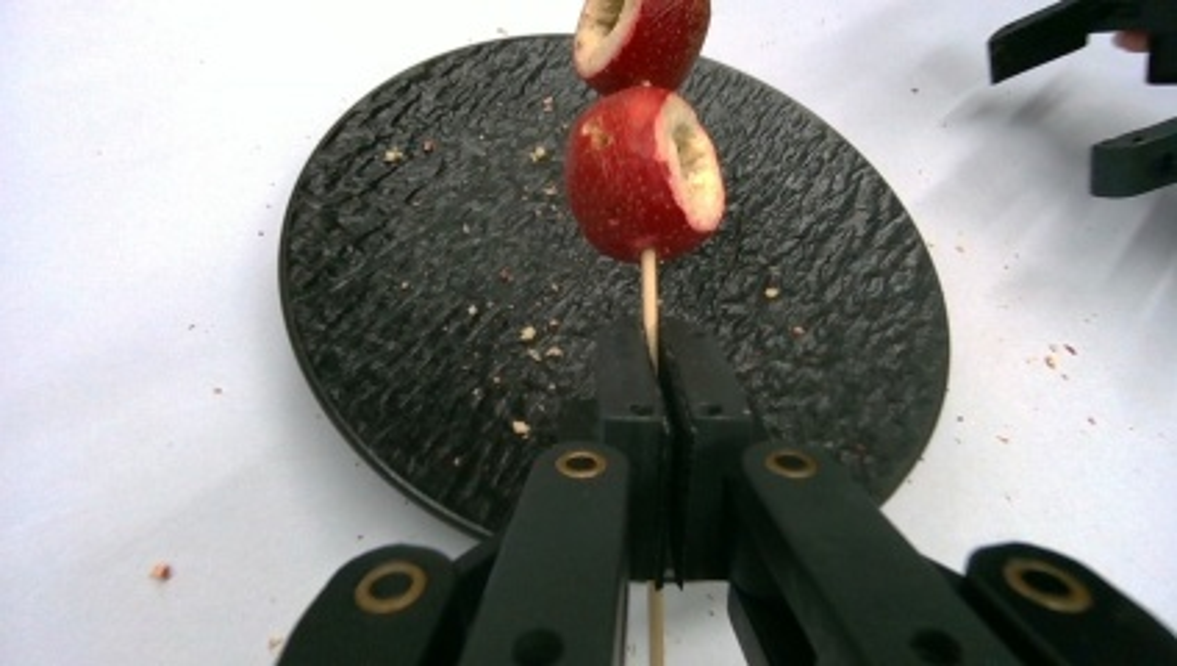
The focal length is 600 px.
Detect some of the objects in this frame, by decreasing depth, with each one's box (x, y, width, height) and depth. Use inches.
1. black round plate: [280, 36, 669, 497]; 7.1 in
2. red apple: [575, 0, 136, 94]; 4.8 in
3. red apple: [564, 86, 161, 178]; 4.3 in

